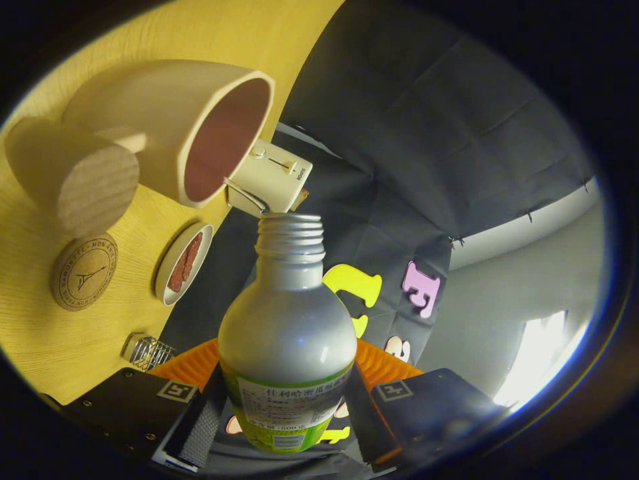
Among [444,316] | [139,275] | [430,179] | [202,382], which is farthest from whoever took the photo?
[444,316]

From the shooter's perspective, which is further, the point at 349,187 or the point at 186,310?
the point at 349,187

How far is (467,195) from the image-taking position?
1015mm

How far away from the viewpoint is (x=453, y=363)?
1506mm

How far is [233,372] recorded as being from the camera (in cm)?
7.3

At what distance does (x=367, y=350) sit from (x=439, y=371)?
0.158 feet

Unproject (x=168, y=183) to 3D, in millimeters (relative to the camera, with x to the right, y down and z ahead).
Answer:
(-49, -22, 57)

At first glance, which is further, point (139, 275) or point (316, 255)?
point (139, 275)

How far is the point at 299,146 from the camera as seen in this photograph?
97.3 centimetres

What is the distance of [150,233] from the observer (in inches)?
9.11

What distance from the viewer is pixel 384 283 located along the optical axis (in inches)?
38.80

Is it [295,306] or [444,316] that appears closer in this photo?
[295,306]

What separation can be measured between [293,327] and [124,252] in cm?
24.0

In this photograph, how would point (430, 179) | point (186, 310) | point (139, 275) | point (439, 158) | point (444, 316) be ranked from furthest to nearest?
point (444, 316) > point (430, 179) > point (439, 158) > point (186, 310) > point (139, 275)

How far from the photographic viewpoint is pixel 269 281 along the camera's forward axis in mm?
87

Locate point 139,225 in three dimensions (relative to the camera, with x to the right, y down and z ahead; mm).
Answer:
(-211, -23, 194)

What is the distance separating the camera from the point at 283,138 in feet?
3.10

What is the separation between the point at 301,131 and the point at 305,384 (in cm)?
110.6

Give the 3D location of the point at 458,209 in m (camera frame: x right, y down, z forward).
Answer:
(0.872, -0.220, 1.141)

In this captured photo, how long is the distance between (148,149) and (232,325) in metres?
0.08

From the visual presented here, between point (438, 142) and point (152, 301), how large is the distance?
3.935ft

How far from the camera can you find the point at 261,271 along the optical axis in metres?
0.09

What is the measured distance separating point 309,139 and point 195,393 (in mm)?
1146
